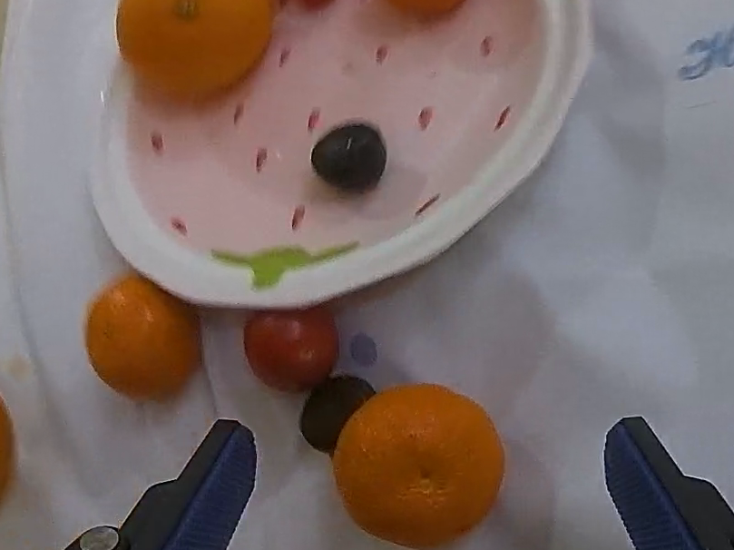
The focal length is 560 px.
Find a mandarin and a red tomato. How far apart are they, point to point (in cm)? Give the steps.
Mandarin: at (418, 465), depth ≈ 13.2 cm
Red tomato: at (291, 347), depth ≈ 15.5 cm
Offset across the image ≈ 4.5 cm
Depth offset = 15.5 - 13.2 = 2.3 cm
Distance = √(offset across the image² + depth offset²) = √(4.5² + 2.3²) = 5.1 cm
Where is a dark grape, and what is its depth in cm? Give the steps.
Position in the image: (332, 408)
Edges: (306, 442), (355, 375)
Size in the image = √((355 - 306)² + (442 - 375)²) = 83 px
True size ≈ 2.5 cm
Distance from the camera = focal length × true size / size in the image = 560 × 2.5 / 83 = 16.9 cm
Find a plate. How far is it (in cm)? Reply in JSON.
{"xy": [543, 59], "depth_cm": 16.6}
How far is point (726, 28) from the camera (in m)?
0.155
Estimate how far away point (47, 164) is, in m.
0.211
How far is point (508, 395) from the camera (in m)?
0.154
